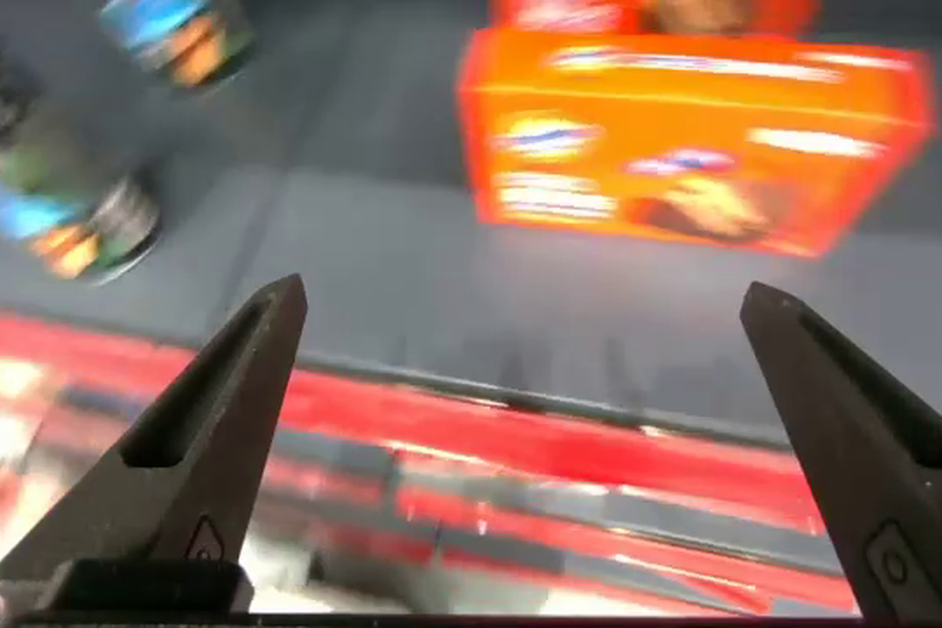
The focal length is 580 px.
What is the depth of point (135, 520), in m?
0.07
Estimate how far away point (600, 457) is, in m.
0.28
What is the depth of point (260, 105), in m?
0.40
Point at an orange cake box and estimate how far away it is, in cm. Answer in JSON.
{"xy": [712, 140], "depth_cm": 24.6}
